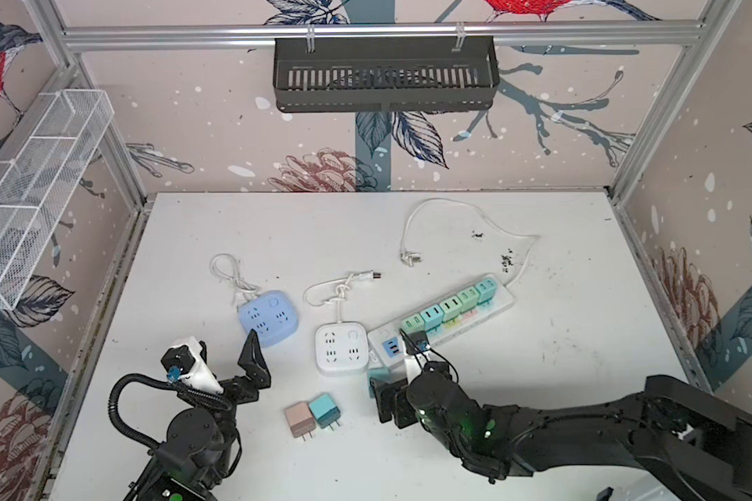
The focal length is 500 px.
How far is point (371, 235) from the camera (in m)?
1.15
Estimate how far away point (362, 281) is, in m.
1.06
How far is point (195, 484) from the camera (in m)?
0.61
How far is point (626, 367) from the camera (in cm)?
95.2
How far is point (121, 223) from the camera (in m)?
1.23
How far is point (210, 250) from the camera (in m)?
1.14
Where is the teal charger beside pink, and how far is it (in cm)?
(326, 411), 86.8 cm
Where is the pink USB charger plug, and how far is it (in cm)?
(299, 416), 87.0 cm
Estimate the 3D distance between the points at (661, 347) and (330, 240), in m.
0.70
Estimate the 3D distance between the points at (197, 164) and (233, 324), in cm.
43.3
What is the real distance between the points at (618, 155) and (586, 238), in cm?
23.0
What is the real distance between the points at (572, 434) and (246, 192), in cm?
94.2
